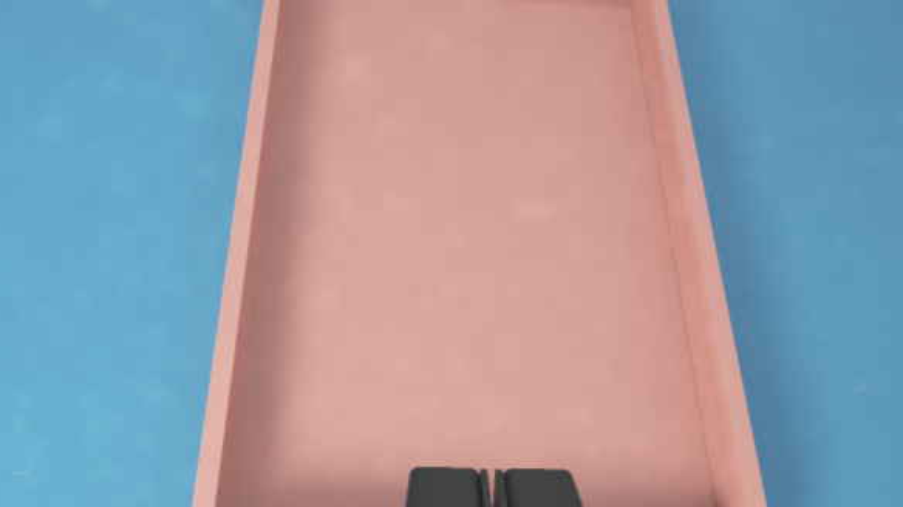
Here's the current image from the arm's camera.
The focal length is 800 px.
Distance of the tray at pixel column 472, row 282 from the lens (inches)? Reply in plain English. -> Looks like 9.8 inches.
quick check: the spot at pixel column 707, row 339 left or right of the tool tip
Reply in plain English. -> The answer is right.
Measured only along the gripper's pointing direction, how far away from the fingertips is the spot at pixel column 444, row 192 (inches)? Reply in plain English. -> About 6.5 inches.
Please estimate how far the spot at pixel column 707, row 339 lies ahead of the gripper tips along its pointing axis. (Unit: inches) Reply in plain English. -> The spot at pixel column 707, row 339: 4.5 inches.
